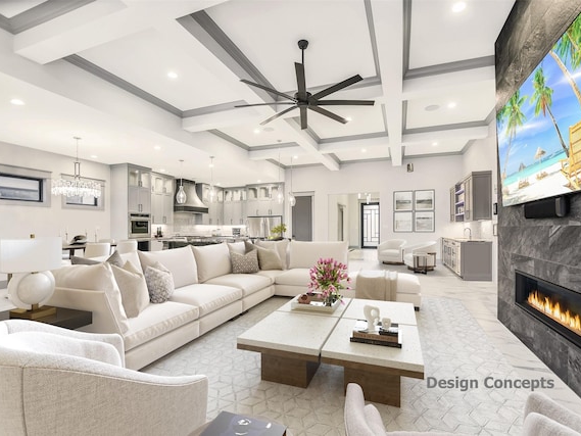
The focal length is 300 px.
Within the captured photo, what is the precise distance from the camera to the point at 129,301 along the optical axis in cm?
239

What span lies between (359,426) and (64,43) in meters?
3.74

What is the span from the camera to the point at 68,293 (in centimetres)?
218

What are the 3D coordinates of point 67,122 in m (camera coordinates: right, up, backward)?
(-3.28, 1.42, -4.46)

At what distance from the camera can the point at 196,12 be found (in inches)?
108

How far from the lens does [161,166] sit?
310 inches

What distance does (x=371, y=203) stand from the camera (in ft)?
44.8

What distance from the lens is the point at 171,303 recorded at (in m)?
2.78

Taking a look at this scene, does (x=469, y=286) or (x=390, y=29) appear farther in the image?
(x=469, y=286)

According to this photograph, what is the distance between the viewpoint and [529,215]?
2.49m

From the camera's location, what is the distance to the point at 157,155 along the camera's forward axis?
6.56 metres

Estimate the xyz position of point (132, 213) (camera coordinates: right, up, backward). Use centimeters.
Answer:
(-409, 11, -778)

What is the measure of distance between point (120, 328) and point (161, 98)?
364cm

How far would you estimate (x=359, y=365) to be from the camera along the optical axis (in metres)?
1.78

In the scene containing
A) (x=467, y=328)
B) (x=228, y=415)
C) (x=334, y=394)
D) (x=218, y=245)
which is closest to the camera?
(x=228, y=415)

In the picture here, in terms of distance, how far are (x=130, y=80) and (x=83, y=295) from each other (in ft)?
10.0

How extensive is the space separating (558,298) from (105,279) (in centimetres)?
342

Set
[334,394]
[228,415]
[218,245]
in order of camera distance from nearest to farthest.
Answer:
[228,415] → [334,394] → [218,245]

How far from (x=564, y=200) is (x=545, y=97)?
29.6 inches

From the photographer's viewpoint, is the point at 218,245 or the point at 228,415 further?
the point at 218,245

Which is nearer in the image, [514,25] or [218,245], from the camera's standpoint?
[514,25]

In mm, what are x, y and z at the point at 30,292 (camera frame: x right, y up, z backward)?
(-1673, -480, -1952)

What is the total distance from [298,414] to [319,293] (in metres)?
1.31
